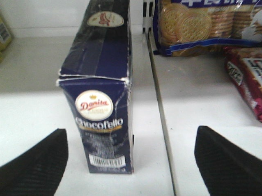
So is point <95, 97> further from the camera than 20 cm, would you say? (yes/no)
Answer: no
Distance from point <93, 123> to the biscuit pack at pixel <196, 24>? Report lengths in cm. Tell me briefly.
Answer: About 23.7 cm apart.
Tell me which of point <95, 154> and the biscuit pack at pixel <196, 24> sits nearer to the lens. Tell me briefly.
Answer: Going with point <95, 154>.
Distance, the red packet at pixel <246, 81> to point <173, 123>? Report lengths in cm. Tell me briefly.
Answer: Around 10.1 cm.
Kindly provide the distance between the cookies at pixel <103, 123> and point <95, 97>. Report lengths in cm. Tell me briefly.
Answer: roughly 2.5 cm
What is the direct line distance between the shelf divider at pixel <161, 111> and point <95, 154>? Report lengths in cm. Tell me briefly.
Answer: About 11.6 cm apart.
